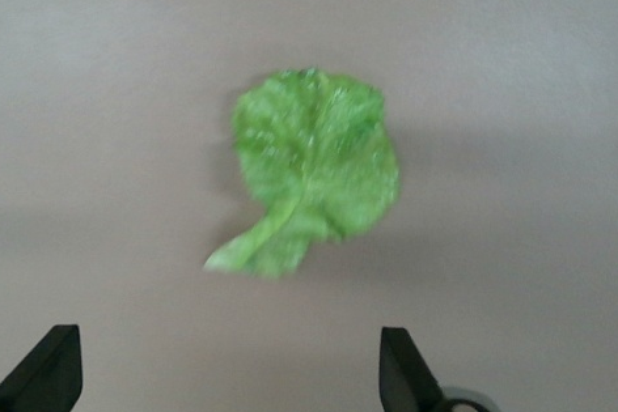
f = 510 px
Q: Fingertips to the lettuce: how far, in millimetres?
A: 210mm
